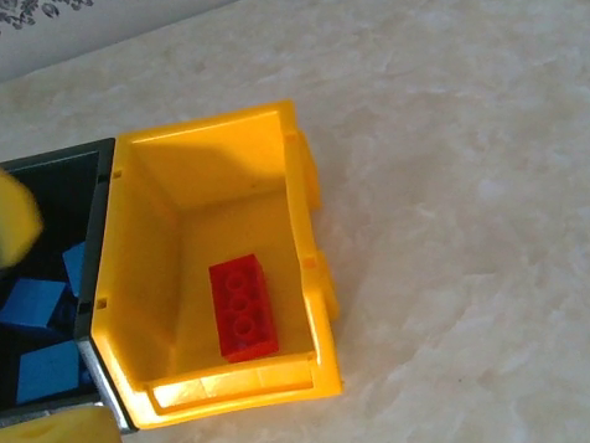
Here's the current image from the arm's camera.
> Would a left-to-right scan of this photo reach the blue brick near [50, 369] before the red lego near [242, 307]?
yes
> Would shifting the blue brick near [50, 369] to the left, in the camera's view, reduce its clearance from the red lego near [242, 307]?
no
